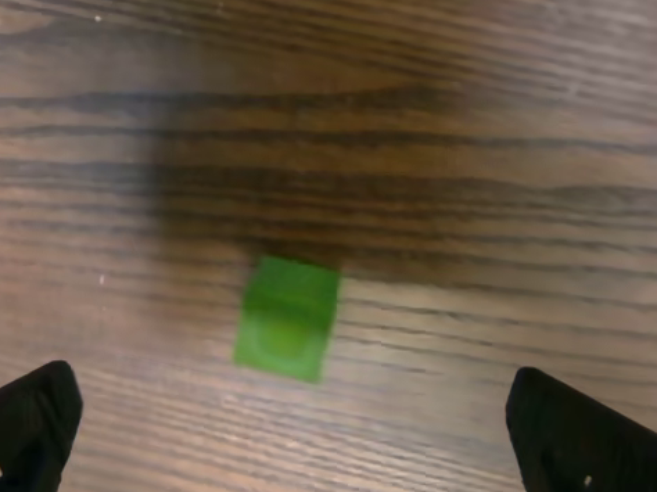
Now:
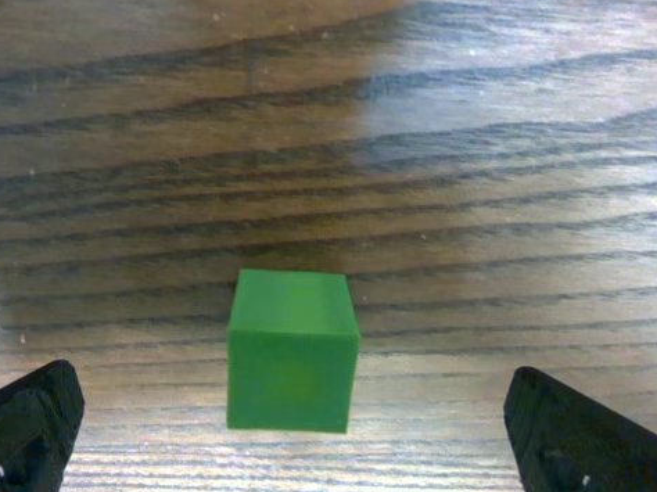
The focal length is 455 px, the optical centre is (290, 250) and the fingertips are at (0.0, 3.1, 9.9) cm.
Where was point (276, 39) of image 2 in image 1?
[314, 96]
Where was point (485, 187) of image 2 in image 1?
[456, 224]
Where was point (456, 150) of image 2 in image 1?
[436, 194]
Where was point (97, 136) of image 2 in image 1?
[180, 144]
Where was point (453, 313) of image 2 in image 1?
[429, 319]
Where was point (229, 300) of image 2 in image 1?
[249, 275]
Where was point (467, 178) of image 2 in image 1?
[442, 215]
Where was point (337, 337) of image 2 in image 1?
[318, 324]
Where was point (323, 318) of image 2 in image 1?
[312, 306]
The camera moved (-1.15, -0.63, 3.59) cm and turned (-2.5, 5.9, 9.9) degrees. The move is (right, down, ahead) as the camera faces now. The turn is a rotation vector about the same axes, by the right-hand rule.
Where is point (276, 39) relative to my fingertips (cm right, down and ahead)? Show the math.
Same point in image 1: (314, 96)
Lens distortion: small
Corrected for the turn = (314, 96) rotated by (2.5, -5.9, -9.9) degrees = (238, 75)
Parallax in x = 238 - 276 = -38 px
Pixels from centre = 238 - 290 = -52 px
Depth = (focal length × move right - pixels from centre × move ahead) / parallax = (455 × (-1.15) - (-52) × 3.59) / (-38) = (-523.25 - (-186.68)) / (-38) = -336.57 / (-38) = 8.9 cm
Right of the camera = (x - centre x) × depth / focal length = (276 - 290) × 8.9 / 455 = -0.3 cm
Down from the camera = (y - centre y) × depth / focal length = (39 - 250) × 8.9 / 455 = -4.1 cm
Offset = (right, down, depth) - fingertips = (-0.3, -4.1, 8.9) - (0.0, 3.1, 9.9) = (-0.3, -7.2, -1.0) cm
Is that point where the fingertips would close? no
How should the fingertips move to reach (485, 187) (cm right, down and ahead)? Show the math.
Same point in image 1: (456, 224)
Lens distortion: small
Corrected for the turn = (456, 224) rotated by (2.5, -5.9, -9.9) degrees = (397, 182)
Parallax in x = 397 - 485 = -88 px
Pixels from centre = 397 - 290 = 107 px
Depth = (focal length × move right - pixels from centre × move ahead) / parallax = (455 × (-1.15) - 107 × 3.59) / (-88) = (-523.25 - 384.13) / (-88) = -907.38 / (-88) = 10.3 cm
Right of the camera = (x - centre x) × depth / focal length = (485 - 290) × 10.3 / 455 = 4.4 cm
Down from the camera = (y - centre y) × depth / focal length = (187 - 250) × 10.3 / 455 = -1.4 cm
Offset = (right, down, depth) - fingertips = (4.4, -1.4, 10.3) - (0.0, 3.1, 9.9) = (4.4, -4.5, 0.4) cm
Is that point where the fingertips would close? no
